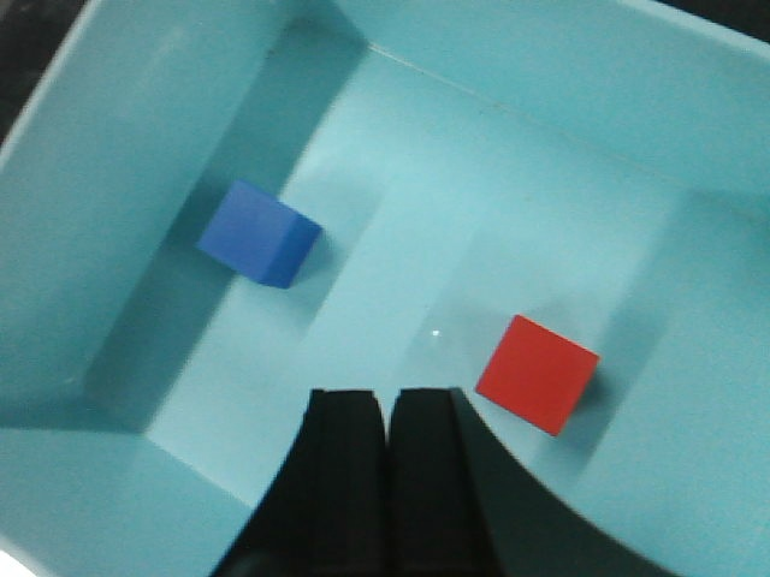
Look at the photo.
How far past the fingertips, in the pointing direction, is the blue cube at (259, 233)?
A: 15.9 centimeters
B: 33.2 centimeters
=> A
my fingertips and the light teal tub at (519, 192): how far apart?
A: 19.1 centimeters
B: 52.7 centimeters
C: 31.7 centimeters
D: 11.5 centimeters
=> A
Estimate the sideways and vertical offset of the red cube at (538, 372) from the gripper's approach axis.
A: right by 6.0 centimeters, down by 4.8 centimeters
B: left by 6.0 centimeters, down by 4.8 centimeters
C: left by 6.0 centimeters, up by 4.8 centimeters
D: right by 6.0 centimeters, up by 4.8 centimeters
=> A
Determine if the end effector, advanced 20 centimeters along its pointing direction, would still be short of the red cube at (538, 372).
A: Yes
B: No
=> B
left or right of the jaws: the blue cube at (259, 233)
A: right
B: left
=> B
